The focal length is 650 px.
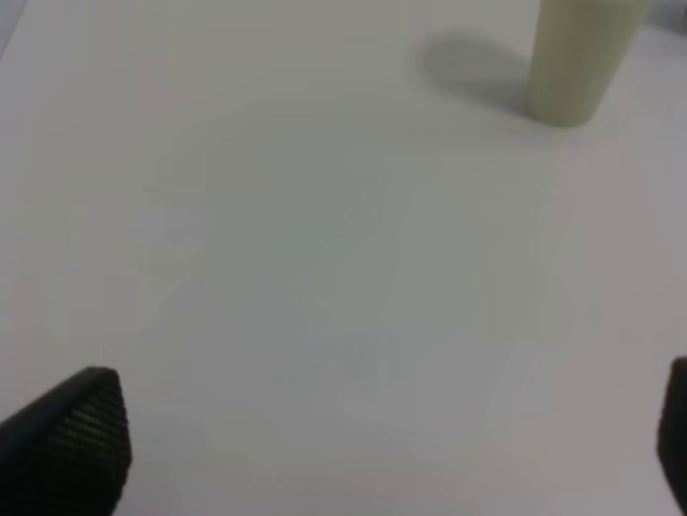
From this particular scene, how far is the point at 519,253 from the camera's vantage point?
1.252 feet

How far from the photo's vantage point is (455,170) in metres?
0.419

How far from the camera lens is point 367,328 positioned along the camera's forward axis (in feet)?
1.155

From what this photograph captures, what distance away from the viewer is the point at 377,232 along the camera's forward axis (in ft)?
1.282

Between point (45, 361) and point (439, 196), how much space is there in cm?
24.2

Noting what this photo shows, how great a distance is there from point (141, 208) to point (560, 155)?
269 millimetres

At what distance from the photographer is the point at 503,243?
1.266 ft

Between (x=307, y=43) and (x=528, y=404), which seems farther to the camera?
(x=307, y=43)

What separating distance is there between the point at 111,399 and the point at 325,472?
0.201 metres

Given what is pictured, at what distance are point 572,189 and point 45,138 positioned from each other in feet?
1.132

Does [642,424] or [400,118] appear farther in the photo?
[400,118]

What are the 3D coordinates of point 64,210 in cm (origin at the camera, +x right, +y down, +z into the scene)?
(-17.4, -3.2, 40.1)

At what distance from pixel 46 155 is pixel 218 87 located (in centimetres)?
12.3

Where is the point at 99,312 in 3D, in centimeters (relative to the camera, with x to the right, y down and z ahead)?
(-13.6, 2.7, 35.7)

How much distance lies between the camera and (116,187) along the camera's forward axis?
16.23 inches

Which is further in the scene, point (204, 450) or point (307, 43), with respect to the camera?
point (307, 43)

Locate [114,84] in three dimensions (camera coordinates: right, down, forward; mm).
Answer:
(-168, -127, 469)

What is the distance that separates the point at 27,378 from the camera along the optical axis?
33.2 cm

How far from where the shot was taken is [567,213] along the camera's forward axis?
1.306 feet

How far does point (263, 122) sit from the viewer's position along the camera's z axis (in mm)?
446

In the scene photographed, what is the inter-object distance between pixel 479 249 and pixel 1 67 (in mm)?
371
